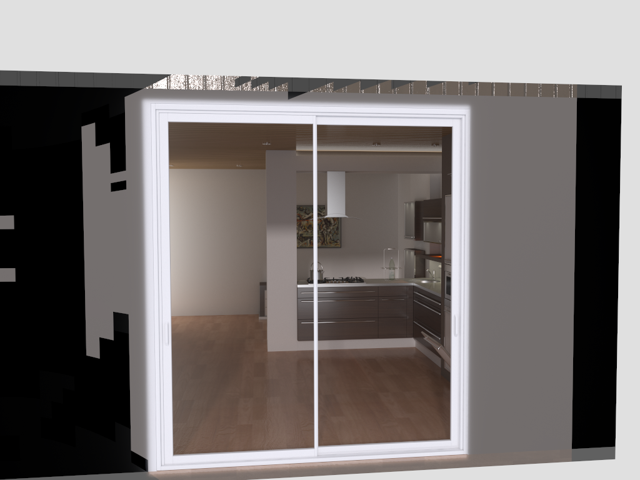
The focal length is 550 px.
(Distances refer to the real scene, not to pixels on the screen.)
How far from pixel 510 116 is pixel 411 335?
4130 mm

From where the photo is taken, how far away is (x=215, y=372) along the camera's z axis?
21.3 ft

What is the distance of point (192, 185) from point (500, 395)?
7.32 m

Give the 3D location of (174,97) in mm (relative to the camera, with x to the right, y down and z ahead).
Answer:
(-1016, -990, 3860)

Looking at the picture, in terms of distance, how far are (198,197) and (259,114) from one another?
255 inches

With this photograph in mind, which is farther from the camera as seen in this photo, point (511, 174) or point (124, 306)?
point (511, 174)

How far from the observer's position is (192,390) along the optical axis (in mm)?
5781

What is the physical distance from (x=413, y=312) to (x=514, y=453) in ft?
11.3

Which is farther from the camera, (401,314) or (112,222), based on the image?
(401,314)

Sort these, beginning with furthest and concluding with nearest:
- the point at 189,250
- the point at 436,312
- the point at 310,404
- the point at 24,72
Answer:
the point at 189,250
the point at 436,312
the point at 310,404
the point at 24,72

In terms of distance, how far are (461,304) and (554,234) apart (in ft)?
2.91

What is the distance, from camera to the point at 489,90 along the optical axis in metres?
4.11

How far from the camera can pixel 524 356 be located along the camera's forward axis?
4.23 metres

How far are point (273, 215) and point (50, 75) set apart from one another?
392 centimetres

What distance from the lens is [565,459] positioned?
4.30 m

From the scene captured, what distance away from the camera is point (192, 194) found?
10.2 metres

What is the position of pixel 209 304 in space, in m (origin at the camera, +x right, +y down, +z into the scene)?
(-2.04, 1.20, 10.27)

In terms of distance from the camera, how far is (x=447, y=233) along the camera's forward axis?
20.0 feet

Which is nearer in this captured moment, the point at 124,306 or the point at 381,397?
the point at 124,306

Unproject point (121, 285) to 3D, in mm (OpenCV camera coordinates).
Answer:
(-1386, 321, 3872)

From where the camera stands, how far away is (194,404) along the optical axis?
5373 millimetres

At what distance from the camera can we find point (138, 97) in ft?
12.6

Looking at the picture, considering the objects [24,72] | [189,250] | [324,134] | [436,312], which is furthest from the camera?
[189,250]
